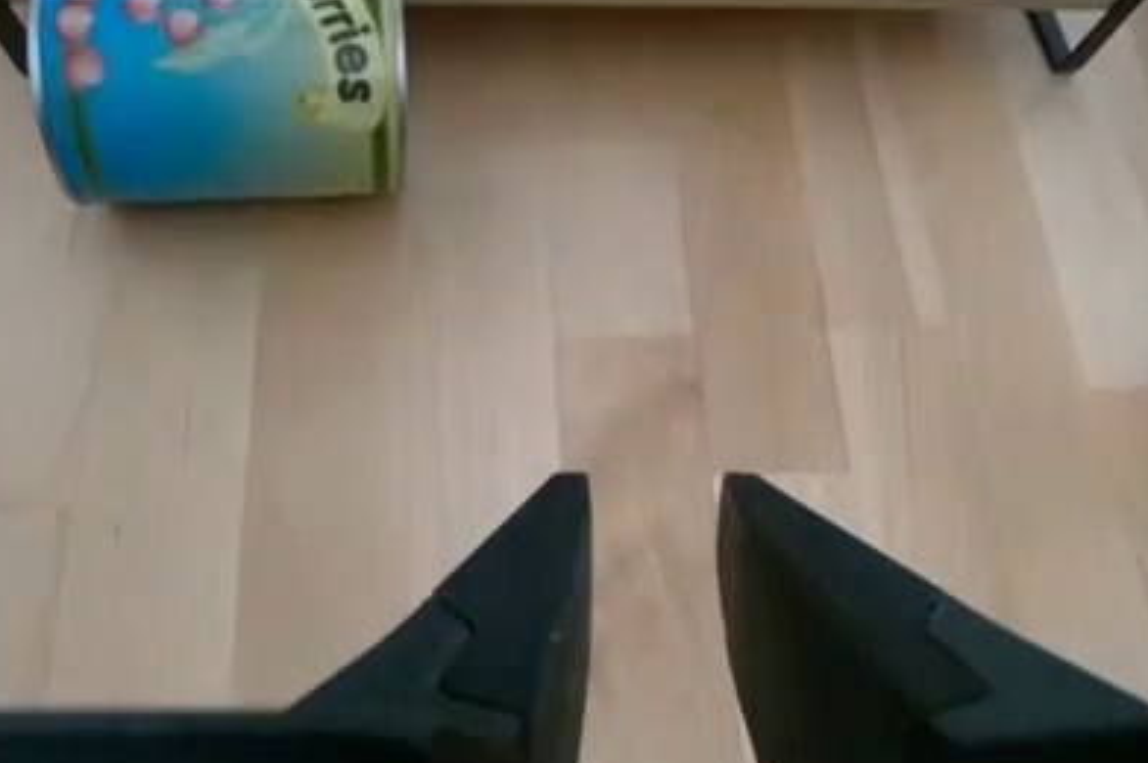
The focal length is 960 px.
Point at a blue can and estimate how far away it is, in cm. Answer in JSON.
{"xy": [221, 45], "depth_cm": 26.1}
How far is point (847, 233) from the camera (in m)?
0.347
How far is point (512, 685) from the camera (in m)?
0.062
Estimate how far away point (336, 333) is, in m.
0.301
